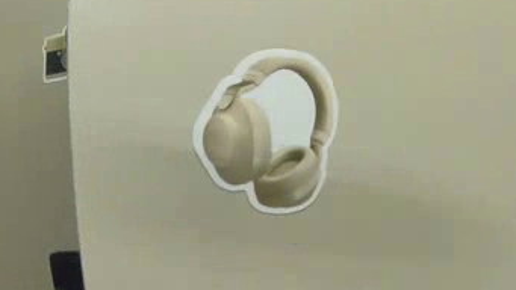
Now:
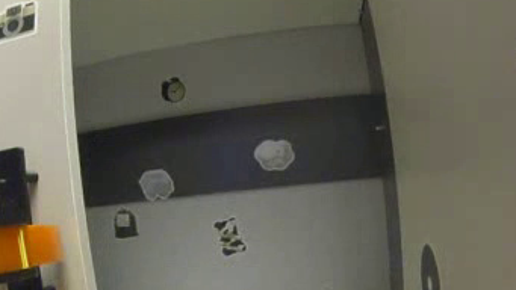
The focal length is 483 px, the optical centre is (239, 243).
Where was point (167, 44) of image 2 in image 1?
hidden
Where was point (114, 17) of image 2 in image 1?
hidden
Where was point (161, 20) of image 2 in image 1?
hidden
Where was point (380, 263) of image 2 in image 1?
out of view
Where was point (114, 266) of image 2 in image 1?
out of view
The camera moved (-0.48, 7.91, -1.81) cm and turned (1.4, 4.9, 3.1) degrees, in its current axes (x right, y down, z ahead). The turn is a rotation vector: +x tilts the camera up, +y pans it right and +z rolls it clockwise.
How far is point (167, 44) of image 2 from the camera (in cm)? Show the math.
Match in image 1: hidden, so can't triangulate
Estimated depth ≈ 57.9 cm
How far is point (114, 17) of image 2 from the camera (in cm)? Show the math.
Match in image 1: hidden, so can't triangulate
Estimated depth ≈ 45.8 cm
